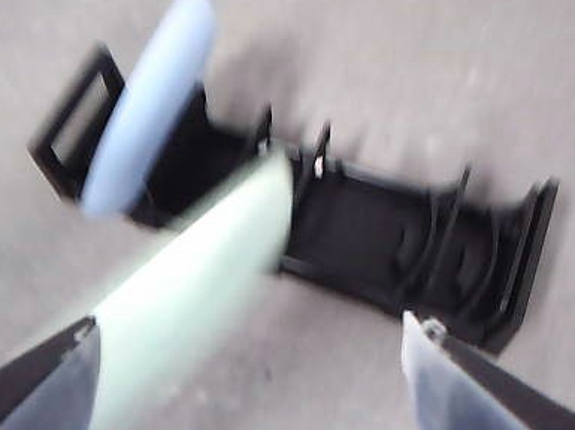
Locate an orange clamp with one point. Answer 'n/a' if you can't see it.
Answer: n/a
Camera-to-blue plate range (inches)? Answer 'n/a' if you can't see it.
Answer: Approx. 17.8 inches.
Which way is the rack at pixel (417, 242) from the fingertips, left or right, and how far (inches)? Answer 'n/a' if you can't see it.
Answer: Right: 5.0 inches.
